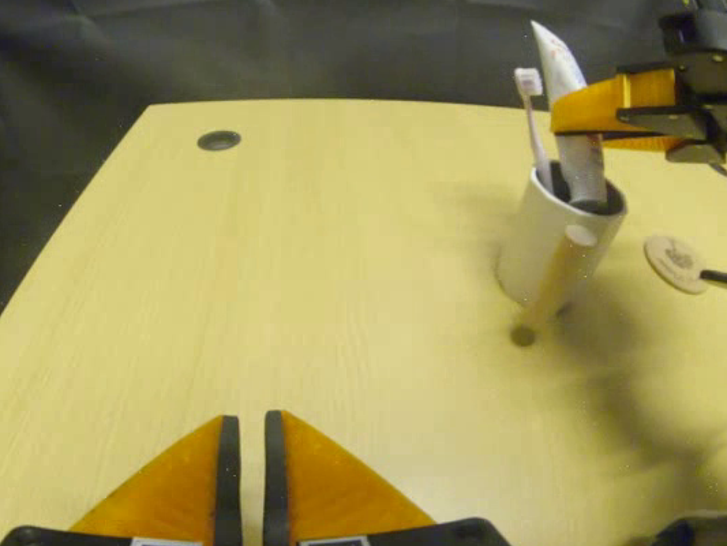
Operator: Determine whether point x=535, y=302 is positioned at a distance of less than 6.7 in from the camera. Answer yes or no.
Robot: No.
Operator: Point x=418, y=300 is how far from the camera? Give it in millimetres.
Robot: About 350 mm.
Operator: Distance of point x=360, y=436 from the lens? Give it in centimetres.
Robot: About 25.7 cm.
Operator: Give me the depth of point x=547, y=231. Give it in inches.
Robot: About 12.4 in.
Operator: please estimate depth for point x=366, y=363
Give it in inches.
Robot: About 11.8 in.
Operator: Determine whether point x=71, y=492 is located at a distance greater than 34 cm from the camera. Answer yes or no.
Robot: No.
